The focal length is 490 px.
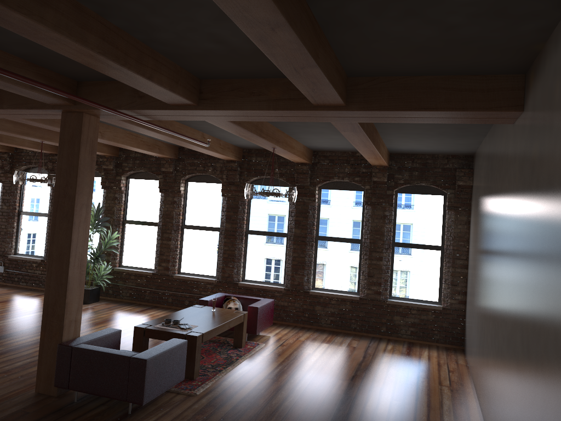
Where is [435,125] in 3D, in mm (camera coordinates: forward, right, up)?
(6248, 2000, 801)

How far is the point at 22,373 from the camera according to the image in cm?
582

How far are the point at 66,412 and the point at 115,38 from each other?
12.1ft

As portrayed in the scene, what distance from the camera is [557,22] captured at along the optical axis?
9.62 ft

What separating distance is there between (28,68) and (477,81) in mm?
4077

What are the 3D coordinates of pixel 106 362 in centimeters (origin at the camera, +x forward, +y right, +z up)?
(490, -176, -176)

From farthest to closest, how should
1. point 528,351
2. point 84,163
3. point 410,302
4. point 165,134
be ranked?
point 410,302 → point 165,134 → point 84,163 → point 528,351

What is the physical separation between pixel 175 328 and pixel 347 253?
13.4 feet

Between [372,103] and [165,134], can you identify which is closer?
[372,103]

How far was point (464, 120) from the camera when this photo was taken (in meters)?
4.43

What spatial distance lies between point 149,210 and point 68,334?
18.1ft

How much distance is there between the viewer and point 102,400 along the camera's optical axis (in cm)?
517

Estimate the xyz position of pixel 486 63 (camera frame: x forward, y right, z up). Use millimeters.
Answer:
(3751, 1594, 964)

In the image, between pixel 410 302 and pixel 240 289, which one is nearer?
pixel 410 302

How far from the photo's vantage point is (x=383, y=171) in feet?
29.0

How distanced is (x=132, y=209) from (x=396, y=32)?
8714 millimetres

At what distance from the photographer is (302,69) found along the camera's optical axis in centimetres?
335

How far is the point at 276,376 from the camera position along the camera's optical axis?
20.8ft

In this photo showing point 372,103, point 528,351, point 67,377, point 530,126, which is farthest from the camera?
point 67,377

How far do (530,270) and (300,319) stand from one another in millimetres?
6411

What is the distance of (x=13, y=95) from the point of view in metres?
5.49

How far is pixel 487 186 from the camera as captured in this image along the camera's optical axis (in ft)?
20.3

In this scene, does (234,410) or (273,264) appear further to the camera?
(273,264)
